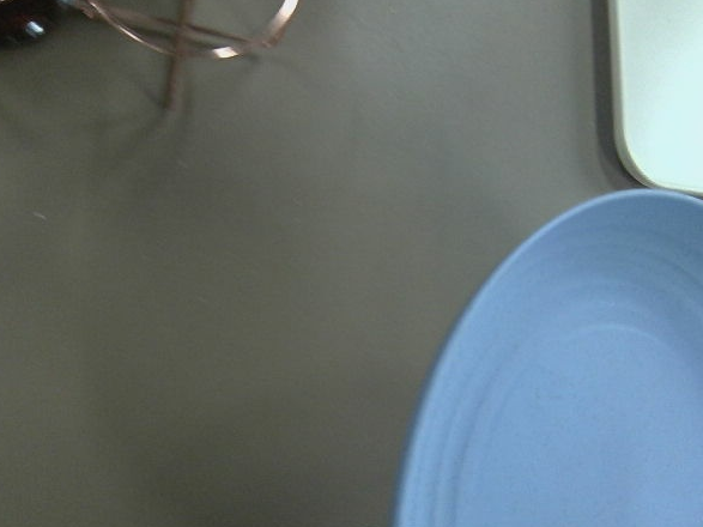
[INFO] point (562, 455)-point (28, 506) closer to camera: point (562, 455)
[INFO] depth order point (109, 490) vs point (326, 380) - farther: point (326, 380)
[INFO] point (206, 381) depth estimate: 0.26 m
